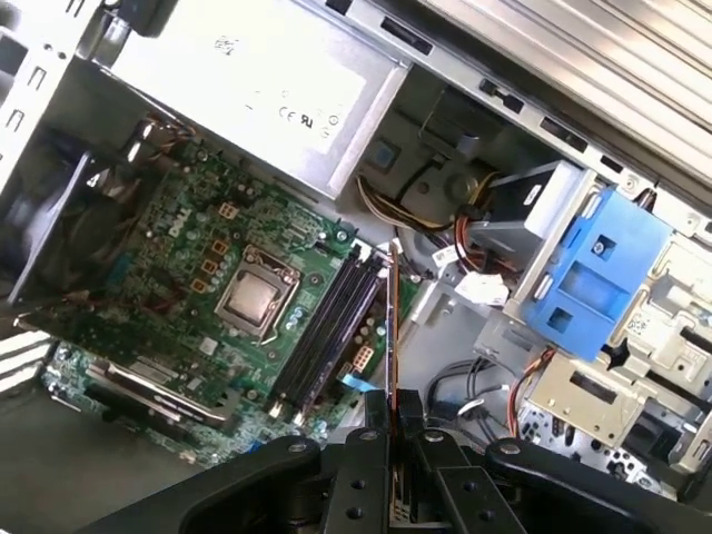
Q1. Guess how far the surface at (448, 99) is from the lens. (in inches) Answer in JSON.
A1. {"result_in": 8.8}

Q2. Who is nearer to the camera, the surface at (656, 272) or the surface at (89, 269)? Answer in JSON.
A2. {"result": "surface at (656, 272)"}

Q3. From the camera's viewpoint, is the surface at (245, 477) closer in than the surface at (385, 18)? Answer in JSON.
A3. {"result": true}

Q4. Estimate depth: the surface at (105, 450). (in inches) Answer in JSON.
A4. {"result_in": 13.7}

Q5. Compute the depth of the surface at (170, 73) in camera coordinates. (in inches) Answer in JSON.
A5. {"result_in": 8.5}

